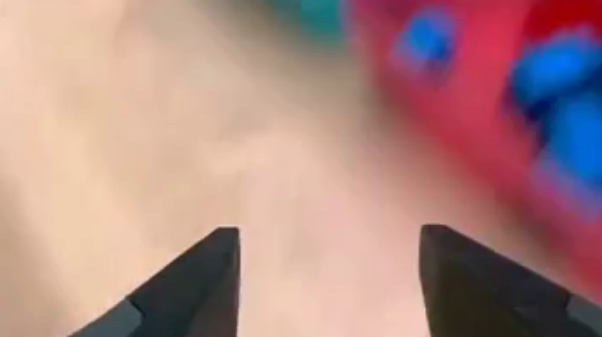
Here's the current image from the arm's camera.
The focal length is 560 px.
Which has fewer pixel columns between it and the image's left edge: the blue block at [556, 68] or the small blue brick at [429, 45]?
The small blue brick
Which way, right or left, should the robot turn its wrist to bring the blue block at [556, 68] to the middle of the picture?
Right
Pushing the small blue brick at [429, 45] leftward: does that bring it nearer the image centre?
Yes
